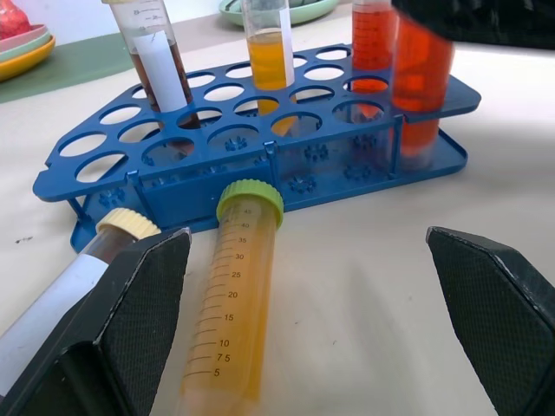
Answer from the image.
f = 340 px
How far does point 339,200 lie from the point of view of this shot in cm? Roughly is fine. Spell it out.
twenty centimetres
How far does point 427,124 lie from the point of view of this shot in cm? Roughly is fine. Spell it out.
nineteen centimetres
How far does point 436,256 lie from the point of view of this shot in cm? Roughly is fine. Spell it out.
ten centimetres
How far does point 279,358 lie from the point of view of this shot in cm? Roughly is fine. Spell it out.
fourteen centimetres
How far does point 381,263 lie from the point of view of this shot in cm? Roughly is fine. Spell it out.
sixteen centimetres
How far does point 201,378 lie from the point of view of this shot in cm? Roughly is fine. Spell it out.
eleven centimetres
distance from camera to point 264,159 in cm? Roughly is fine. Spell it out.
eighteen centimetres
How much is the distance from point 381,263 to point 436,256 in cm? Roughly is fine. Spell it out.
seven centimetres
